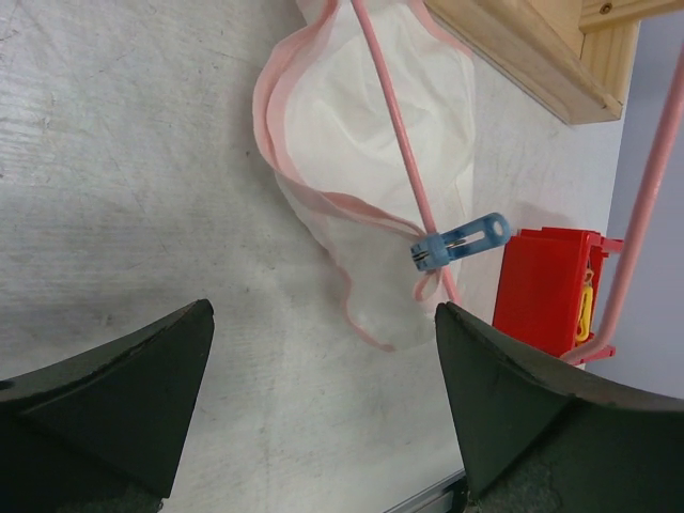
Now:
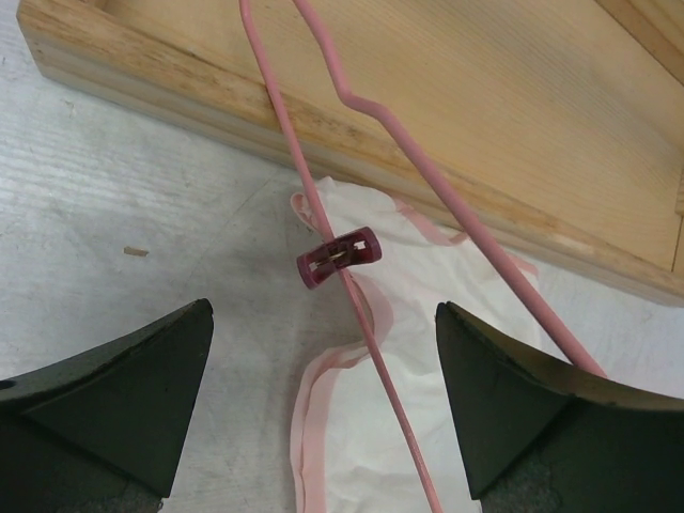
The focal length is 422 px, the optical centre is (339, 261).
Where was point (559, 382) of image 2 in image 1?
on the gripper
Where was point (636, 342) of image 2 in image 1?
[545, 156]
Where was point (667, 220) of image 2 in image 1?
[572, 35]
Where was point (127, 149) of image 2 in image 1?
out of view
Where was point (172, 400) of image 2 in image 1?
on the gripper
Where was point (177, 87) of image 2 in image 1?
out of view
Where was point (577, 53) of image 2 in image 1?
out of view
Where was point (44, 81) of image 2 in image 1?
out of view
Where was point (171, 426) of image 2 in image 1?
on the gripper
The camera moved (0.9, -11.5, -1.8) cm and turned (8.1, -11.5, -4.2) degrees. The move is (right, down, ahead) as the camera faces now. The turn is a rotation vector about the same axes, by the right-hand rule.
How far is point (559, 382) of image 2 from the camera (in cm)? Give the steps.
Match in image 1: it moves with the camera, so can't triangulate
Depth ≈ 7.8 cm
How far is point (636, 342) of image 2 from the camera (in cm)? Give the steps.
Match in image 1: (545, 156)
Lens distortion: small
Without the rotation = (545, 156) rotated by (-8.1, 11.5, 4.2) degrees = (662, 228)
Parallax in y = 228 − 342 = -114 px
Pixels from centre = 228 − 261 = -33 px
Depth = (focal length × move down − pixels from centre × move ahead) / parallax = (422 × (-11.5) − (-33) × (-1.8)) / (-114) = (-4853 − 59.4) / (-114) = -4912.4 / (-114) = 43.1 cm
